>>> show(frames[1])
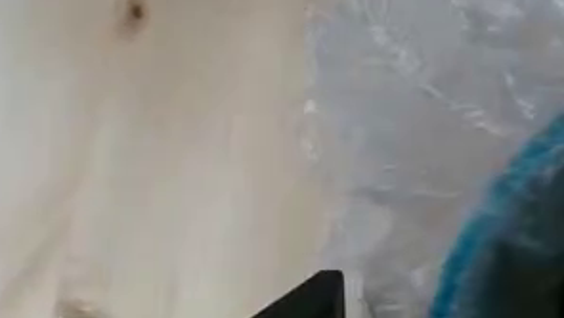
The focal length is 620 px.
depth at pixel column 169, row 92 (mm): 196
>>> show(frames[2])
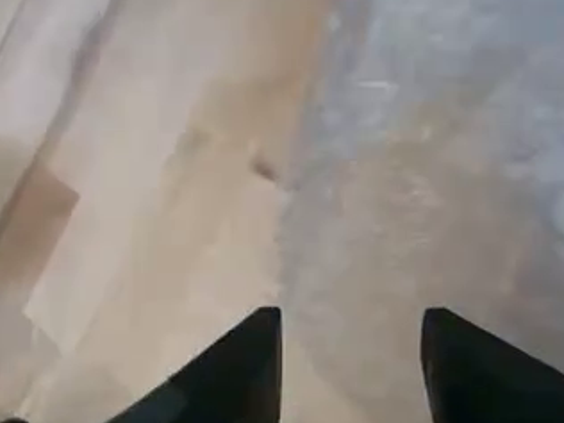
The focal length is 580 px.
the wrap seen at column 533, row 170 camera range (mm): 184
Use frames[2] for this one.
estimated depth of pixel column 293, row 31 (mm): 245
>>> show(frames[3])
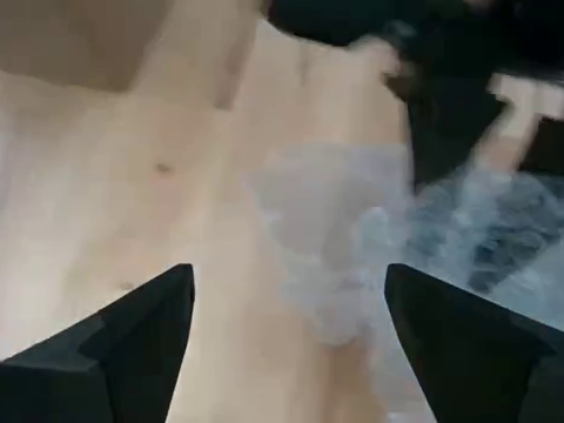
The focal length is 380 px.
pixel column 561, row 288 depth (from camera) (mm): 251
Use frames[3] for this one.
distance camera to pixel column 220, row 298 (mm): 265
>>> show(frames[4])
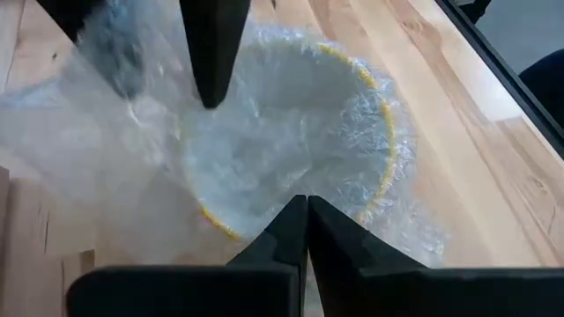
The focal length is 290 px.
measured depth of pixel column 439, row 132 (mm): 239
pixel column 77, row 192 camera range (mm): 215
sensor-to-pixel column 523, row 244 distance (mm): 198
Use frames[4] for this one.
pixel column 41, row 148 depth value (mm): 231
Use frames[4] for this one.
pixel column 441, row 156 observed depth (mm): 229
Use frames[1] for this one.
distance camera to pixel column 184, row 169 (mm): 194
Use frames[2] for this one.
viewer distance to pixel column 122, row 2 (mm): 303
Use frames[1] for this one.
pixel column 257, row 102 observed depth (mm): 188
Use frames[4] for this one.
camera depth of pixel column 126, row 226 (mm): 201
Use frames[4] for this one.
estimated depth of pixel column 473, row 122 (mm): 244
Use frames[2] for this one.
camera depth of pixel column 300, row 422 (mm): 204
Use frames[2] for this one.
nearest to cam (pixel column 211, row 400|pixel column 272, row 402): pixel column 211, row 400
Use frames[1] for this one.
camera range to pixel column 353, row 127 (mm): 168
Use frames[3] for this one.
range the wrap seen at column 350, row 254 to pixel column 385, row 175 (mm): 64
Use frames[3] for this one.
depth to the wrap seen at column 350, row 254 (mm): 269
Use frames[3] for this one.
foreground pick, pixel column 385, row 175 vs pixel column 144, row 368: pixel column 144, row 368
